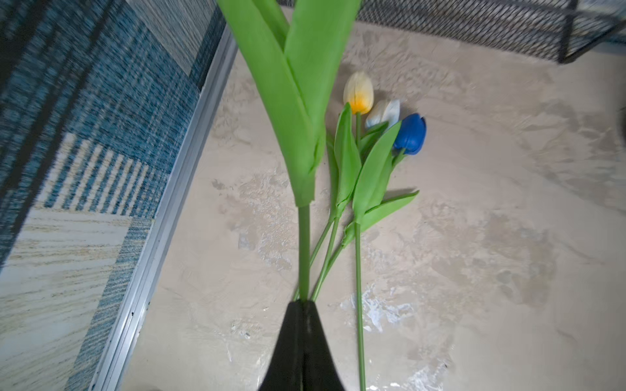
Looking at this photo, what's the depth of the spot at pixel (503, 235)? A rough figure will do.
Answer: about 0.24 meters
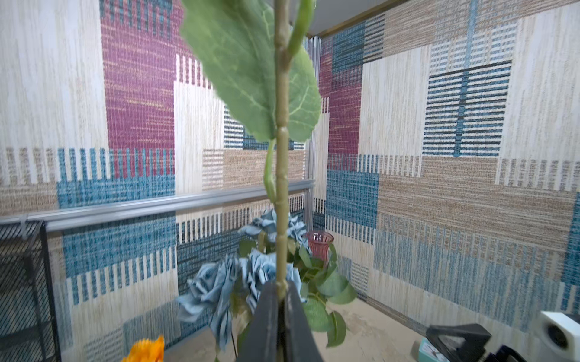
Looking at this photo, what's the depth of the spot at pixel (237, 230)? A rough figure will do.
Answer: about 0.71 meters
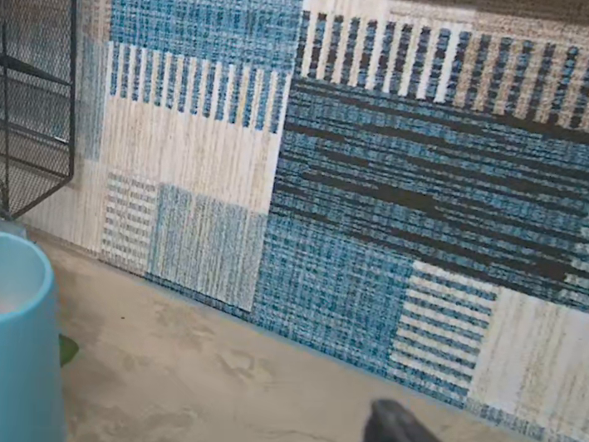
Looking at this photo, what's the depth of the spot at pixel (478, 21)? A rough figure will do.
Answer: about 0.53 meters
